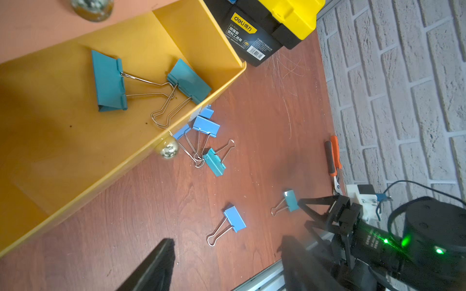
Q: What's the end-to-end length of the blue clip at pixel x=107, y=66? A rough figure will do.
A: 2 inches
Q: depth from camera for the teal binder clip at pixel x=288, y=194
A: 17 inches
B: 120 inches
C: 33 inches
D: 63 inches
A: A: 17 inches
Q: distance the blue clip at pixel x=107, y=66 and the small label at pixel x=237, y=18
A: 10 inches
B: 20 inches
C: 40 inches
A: A: 10 inches
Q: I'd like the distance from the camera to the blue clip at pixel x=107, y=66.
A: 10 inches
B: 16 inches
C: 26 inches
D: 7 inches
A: D: 7 inches
